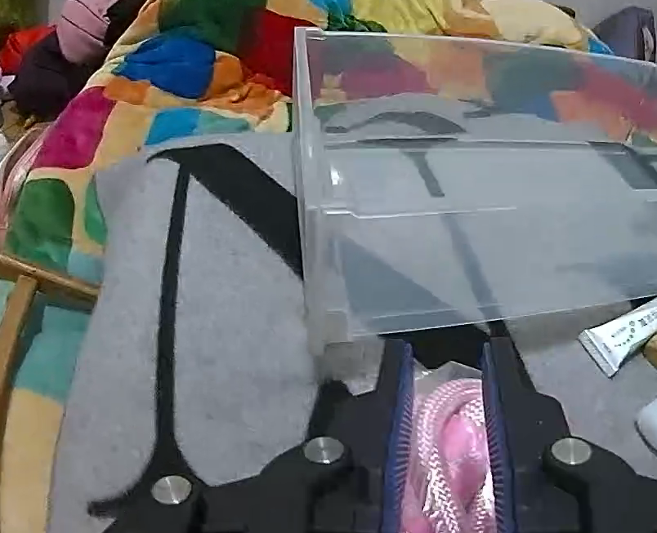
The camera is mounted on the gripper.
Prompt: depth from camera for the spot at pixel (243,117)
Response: About 60.1 cm.

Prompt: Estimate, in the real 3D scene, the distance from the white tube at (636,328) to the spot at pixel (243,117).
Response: About 52.1 cm.

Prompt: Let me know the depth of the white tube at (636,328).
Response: About 19.5 cm.

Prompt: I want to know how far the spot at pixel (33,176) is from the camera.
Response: About 46.7 cm.

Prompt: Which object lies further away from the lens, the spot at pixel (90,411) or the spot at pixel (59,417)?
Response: The spot at pixel (59,417).

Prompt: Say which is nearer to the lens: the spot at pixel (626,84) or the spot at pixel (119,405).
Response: The spot at pixel (119,405).

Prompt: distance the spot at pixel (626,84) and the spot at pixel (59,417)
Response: About 45.8 cm.

